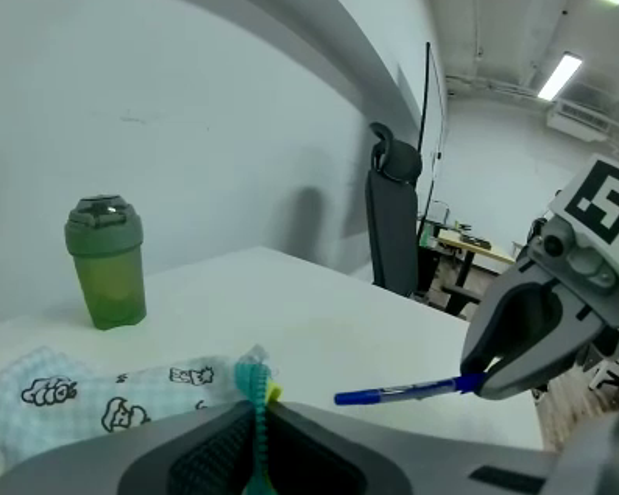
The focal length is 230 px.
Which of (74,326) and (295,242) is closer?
(74,326)

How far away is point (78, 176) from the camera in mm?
278

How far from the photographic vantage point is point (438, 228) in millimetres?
2759

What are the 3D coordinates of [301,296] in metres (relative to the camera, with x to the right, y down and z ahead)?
(-0.012, 0.081, 0.386)

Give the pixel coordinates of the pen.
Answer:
[404,393]

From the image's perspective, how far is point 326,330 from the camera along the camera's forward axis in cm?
30.3

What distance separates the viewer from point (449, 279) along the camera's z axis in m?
3.150

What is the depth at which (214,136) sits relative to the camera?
51.0 cm

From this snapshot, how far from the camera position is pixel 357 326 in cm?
32.7

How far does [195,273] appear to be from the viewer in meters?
0.407

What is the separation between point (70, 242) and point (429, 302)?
8.988 ft

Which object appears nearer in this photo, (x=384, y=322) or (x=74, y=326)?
(x=74, y=326)

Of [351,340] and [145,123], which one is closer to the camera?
[351,340]

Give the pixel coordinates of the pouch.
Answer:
(88,393)

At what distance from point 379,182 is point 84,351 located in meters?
0.763

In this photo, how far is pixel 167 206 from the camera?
1.457ft

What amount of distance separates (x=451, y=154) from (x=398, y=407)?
515.7 centimetres

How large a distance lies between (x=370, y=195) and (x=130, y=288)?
601mm

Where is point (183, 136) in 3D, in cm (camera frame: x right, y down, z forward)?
(-25.5, -24.8, 44.2)
